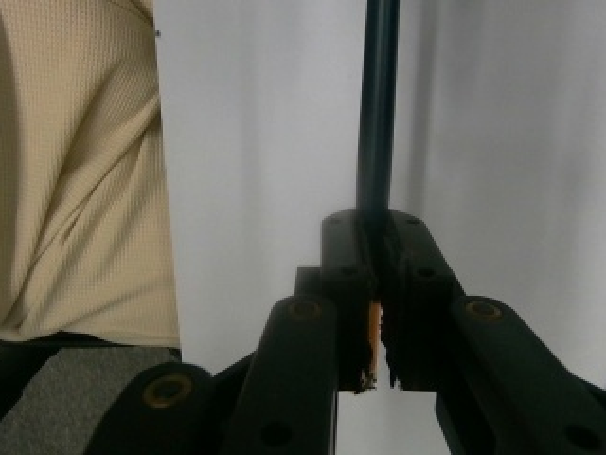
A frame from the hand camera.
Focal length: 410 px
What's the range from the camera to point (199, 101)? Its depth is about 7.3 inches.
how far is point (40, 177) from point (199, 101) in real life Around 4.6 inches, point to point.
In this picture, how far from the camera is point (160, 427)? It's about 2.1 inches away.
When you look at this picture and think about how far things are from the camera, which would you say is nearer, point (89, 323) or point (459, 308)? Point (459, 308), it seems.
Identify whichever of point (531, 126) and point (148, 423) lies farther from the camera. It's point (531, 126).
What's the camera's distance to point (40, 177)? 9.4 inches, roughly.
